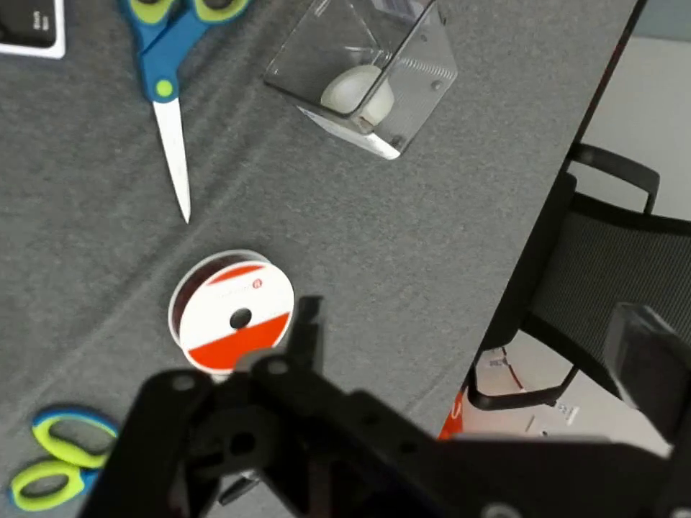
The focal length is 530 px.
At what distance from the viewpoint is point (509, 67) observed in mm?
547

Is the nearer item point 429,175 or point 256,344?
point 256,344

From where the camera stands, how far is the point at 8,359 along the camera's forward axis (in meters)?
0.364

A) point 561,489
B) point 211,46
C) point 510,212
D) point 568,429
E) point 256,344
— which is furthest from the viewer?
point 568,429

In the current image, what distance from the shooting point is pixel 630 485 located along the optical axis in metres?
0.082

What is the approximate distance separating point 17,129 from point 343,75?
22.6 centimetres

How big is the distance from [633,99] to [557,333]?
1.114m

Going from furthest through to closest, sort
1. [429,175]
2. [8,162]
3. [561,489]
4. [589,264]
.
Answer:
[589,264] > [429,175] > [8,162] > [561,489]

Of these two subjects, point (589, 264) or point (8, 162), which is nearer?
point (8, 162)

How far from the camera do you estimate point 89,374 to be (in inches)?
15.88

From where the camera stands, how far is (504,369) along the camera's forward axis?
1904mm

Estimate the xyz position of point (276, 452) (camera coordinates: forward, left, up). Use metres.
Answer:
(0.117, 0.015, -0.043)

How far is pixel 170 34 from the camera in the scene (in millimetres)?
333

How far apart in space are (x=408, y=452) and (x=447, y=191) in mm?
504

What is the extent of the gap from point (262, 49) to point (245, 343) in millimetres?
233

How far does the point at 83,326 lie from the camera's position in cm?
38.5

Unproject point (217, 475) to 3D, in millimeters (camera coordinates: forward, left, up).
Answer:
(114, 27, -46)

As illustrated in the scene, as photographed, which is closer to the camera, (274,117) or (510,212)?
(274,117)

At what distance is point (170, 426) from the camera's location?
96 mm

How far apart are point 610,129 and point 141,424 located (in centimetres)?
217.6

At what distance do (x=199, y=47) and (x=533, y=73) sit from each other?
0.381 m

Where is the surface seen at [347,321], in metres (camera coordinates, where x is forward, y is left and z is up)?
(0.551, -0.002, -0.065)

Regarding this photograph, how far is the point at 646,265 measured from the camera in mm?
1147
